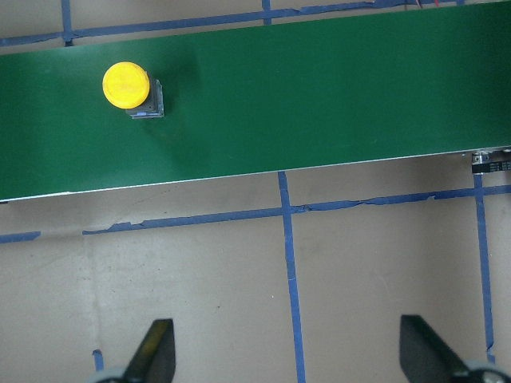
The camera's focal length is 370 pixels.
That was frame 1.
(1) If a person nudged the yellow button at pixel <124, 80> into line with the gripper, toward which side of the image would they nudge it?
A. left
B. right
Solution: B
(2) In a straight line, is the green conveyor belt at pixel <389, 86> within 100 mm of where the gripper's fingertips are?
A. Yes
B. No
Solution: B
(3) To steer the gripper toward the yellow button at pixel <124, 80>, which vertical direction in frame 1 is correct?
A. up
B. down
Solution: A
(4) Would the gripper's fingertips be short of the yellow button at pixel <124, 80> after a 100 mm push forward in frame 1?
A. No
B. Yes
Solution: B
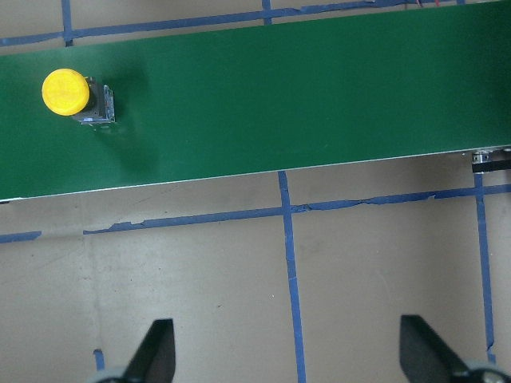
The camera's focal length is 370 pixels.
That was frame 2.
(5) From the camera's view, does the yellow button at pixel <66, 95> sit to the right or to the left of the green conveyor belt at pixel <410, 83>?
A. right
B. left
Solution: B
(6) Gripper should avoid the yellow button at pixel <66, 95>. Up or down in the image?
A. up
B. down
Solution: B
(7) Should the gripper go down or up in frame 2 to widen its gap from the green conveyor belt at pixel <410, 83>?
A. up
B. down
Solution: B
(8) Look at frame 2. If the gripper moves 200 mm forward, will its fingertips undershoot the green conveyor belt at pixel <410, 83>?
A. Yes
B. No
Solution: A
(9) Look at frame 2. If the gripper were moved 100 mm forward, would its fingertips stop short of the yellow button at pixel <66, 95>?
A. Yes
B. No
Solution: A
